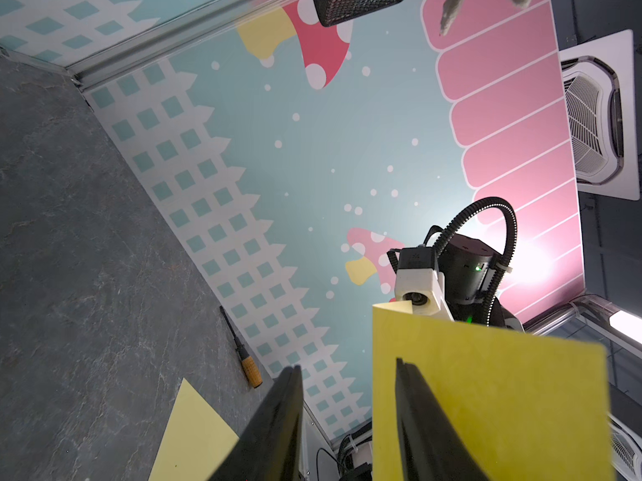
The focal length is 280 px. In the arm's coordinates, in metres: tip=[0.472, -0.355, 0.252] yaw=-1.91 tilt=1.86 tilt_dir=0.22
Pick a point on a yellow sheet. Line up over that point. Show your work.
Yellow sheet: pixel (197, 442)
Where the gripper would land: below the image
Error right in the image ≈ 0.050 m
Error up in the image ≈ 0.282 m
Image right, in the arm's axes = (cos(yaw), sin(yaw)) = (cos(-1.91), sin(-1.91)) = (-0.333, -0.943)
Image up, in the arm's axes = (-sin(yaw), cos(yaw)) = (0.943, -0.333)
Move = error right · image right + error up · image up = 0.050 · (-0.333, -0.943) + 0.282 · (0.943, -0.333) = (0.249, -0.141) m
Target = tip + move = (0.472, -0.355) + (0.249, -0.141) = (0.721, -0.496) m
Length of the move = √(0.249² + (-0.141)²) = 0.286 m
Already lined up (within 0.02 m)? 0.286 ≥ 0.02, so no
